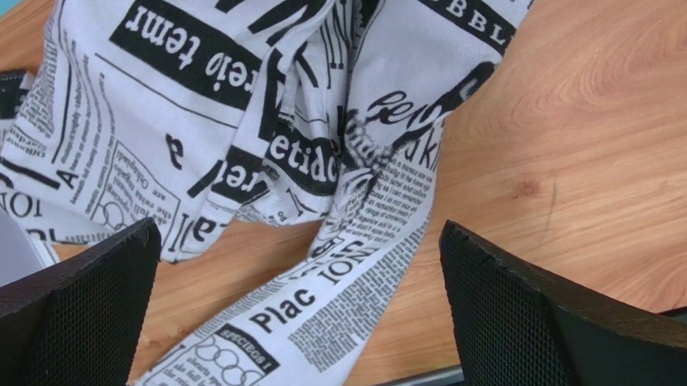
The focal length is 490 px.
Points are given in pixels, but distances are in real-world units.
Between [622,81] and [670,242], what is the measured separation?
11.3cm

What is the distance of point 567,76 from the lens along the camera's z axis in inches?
11.97

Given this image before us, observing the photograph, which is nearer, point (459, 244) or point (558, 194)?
point (459, 244)

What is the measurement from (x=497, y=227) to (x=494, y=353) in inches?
9.33

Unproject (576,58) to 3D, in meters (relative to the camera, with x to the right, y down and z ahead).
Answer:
(0.139, -0.081, 0.300)

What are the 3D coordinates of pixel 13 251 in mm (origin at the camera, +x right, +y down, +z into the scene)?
(-282, 50, 391)

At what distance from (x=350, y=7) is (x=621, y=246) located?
9.29 inches

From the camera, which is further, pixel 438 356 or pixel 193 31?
pixel 438 356

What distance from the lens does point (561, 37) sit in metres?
0.297

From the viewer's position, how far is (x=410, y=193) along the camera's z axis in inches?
10.87

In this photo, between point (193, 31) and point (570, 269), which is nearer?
point (193, 31)

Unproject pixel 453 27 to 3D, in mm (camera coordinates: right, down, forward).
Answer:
(51, -77, 227)

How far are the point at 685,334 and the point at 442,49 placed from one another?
0.589 feet

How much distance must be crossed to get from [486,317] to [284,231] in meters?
0.243

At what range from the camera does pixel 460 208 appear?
0.335 m

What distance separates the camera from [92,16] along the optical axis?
20.6cm

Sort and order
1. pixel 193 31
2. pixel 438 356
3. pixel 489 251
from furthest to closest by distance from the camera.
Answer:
pixel 438 356 → pixel 193 31 → pixel 489 251

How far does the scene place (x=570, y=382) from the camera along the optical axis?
0.268 ft

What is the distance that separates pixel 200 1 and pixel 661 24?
0.261 meters

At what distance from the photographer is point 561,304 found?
0.089 m

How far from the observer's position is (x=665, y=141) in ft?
1.029

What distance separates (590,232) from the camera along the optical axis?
335mm

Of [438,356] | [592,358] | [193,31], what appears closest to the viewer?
[592,358]
